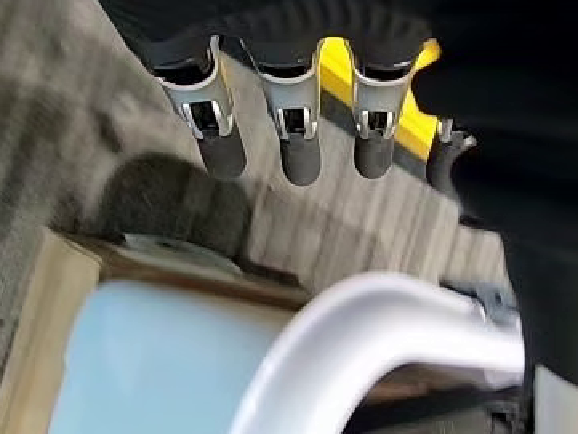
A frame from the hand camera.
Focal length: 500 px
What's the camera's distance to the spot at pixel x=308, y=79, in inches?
About 6.4in

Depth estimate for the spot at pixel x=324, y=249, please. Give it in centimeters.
About 81.3cm

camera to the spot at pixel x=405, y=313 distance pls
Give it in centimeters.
About 16.4cm

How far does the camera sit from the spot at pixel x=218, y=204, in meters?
About 0.679m

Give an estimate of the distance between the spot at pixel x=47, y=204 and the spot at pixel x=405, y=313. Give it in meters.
About 0.486m

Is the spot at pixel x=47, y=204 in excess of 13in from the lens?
Yes

